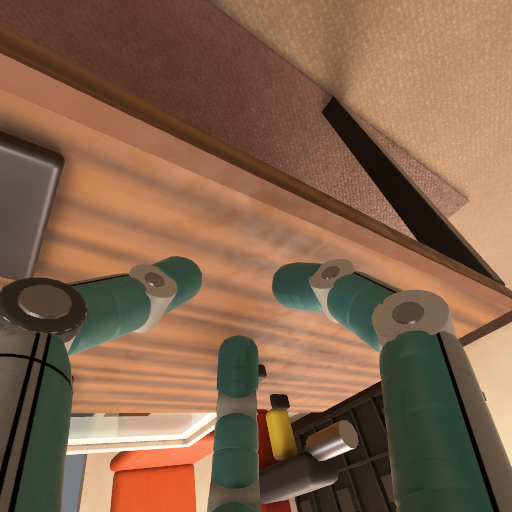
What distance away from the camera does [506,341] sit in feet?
8.197

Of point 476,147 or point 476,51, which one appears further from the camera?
point 476,147

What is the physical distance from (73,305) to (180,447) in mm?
2172

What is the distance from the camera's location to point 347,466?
3.032m

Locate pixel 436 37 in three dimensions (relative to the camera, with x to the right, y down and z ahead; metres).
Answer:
(0.542, -0.656, 0.943)

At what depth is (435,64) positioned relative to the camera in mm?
1003

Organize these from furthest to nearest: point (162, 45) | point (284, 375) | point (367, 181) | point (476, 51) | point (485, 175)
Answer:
1. point (485, 175)
2. point (367, 181)
3. point (476, 51)
4. point (162, 45)
5. point (284, 375)

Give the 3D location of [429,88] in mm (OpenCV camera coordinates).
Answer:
(585, -564, 1058)

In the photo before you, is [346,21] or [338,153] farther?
[338,153]

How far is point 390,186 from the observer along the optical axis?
2.381ft

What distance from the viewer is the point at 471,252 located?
553 mm

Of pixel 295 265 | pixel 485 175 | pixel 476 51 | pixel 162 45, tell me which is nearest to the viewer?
pixel 295 265

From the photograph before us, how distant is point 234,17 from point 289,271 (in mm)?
935

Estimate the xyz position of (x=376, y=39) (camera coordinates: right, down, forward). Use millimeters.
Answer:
(351, -631, 916)

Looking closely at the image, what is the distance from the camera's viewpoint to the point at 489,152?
1.319 m

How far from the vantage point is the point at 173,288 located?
4.07 inches

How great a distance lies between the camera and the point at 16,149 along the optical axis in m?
0.173

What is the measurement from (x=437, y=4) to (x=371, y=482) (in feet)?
11.307

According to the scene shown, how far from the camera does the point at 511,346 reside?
97.04 inches

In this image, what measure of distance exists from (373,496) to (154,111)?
11.883 ft

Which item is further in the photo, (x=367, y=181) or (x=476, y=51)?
(x=367, y=181)

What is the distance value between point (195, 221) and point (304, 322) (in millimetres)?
229

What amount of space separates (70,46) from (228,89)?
40.7cm
